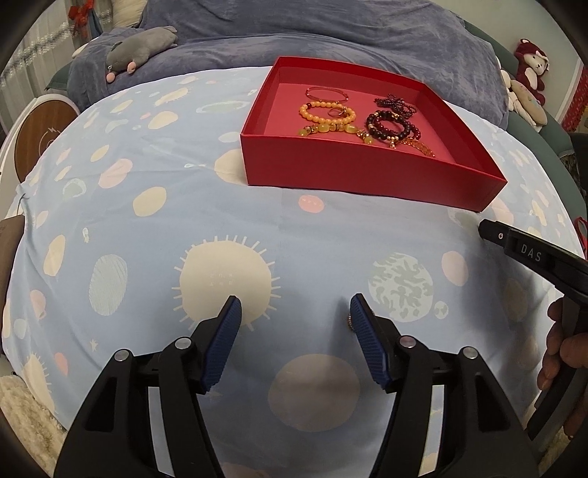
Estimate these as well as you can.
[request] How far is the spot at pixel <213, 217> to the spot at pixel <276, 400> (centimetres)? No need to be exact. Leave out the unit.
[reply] 13
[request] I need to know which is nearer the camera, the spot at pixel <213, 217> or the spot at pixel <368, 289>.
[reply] spot at pixel <368, 289>
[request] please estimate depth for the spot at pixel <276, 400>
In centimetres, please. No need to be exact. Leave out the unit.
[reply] 10
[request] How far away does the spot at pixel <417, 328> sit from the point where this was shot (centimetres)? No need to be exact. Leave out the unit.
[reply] 12
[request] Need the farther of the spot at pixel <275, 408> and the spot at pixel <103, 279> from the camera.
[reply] spot at pixel <103, 279>
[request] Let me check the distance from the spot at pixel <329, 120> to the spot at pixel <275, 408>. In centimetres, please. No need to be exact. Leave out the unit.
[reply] 27
